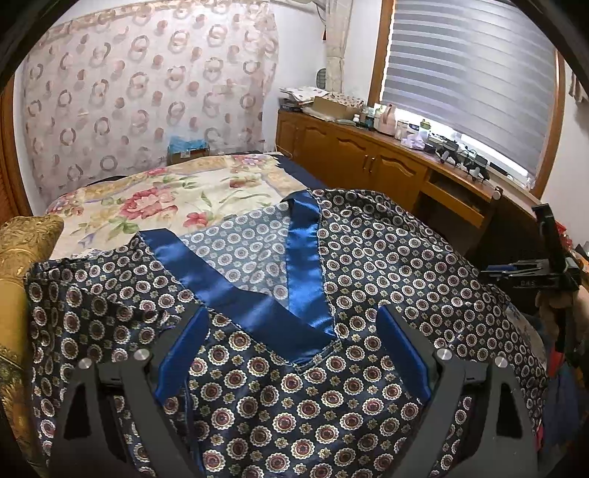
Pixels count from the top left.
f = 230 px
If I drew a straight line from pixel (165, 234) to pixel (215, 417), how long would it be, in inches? 8.3 inches
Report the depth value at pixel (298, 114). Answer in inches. 67.9 inches
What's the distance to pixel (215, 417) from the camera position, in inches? 4.3 inches
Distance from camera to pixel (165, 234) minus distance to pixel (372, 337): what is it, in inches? 2.4 inches
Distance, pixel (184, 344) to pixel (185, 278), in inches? 5.5 inches
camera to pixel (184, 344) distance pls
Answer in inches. 3.0 inches
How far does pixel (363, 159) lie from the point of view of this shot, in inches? 53.3 inches
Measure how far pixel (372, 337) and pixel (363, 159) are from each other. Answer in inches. 53.8 inches
